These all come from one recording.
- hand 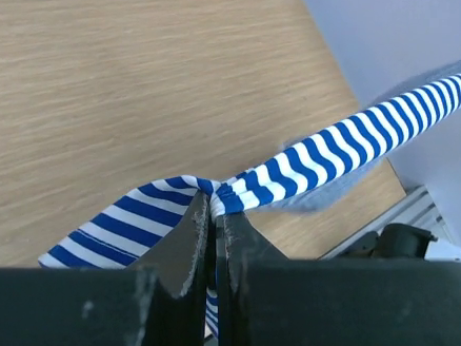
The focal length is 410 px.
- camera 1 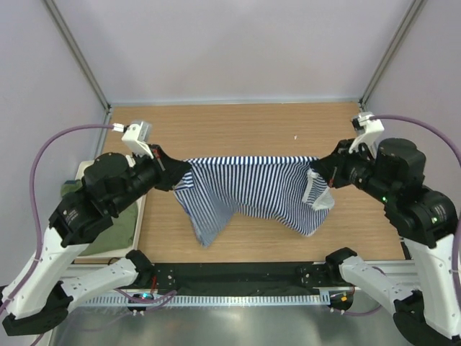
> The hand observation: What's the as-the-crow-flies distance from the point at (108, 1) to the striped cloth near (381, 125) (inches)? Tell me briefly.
About 21.8 inches.
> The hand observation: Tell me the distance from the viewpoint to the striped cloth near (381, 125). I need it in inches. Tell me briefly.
6.9 inches or so.
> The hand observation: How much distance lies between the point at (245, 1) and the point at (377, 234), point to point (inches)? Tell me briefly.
Roughly 19.3 inches in a straight line.
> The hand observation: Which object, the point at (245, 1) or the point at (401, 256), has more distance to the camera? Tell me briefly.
The farther one is the point at (245, 1).
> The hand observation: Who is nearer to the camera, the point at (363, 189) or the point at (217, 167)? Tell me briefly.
It's the point at (217, 167).
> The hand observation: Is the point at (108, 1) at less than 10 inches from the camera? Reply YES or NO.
NO
